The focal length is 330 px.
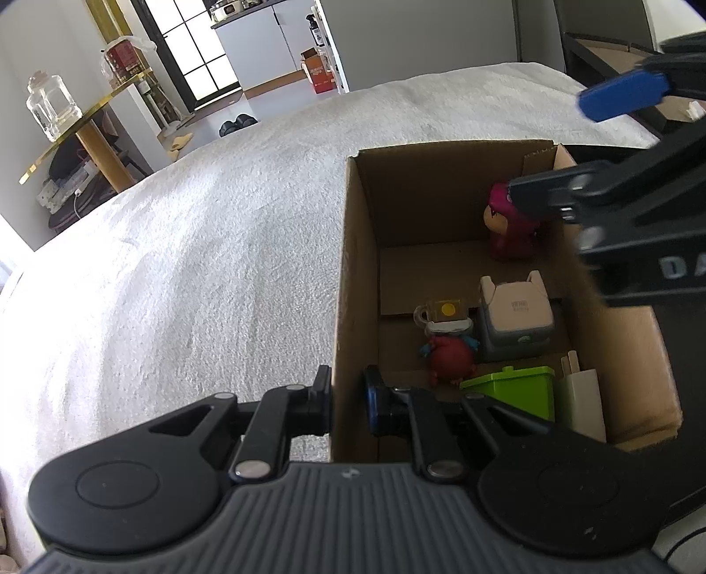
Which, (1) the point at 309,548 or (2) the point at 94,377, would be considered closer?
(1) the point at 309,548

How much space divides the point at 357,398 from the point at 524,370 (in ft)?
0.238

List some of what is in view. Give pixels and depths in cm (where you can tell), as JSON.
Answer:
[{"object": "open cardboard box", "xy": [357, 247]}, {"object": "red toy", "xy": [449, 358], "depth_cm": 16.7}, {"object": "green bin", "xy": [516, 389], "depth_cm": 12.3}, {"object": "grey-white gadget", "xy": [516, 313], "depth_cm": 15.4}, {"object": "white block", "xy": [582, 405], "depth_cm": 12.0}, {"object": "white bed cover", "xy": [176, 264], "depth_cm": 33.1}]

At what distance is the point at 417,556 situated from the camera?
0.120 feet

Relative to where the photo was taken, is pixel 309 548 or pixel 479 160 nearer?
pixel 309 548

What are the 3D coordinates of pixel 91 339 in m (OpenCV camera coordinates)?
(-0.313, 0.055, 0.307)

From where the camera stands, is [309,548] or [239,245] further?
[239,245]

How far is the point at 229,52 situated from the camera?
1.713m

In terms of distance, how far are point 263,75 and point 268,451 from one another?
2.490m

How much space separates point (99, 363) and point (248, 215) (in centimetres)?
24.1

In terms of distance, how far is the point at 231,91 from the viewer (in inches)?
87.83

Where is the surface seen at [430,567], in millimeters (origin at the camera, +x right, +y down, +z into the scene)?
(12, 39, 34)

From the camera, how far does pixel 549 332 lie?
0.146 meters

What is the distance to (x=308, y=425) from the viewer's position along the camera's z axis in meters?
0.091

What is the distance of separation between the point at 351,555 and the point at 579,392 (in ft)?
0.456

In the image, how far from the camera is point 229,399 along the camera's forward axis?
0.084 m

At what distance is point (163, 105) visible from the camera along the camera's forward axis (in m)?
2.079

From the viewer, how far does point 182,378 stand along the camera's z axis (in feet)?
0.763
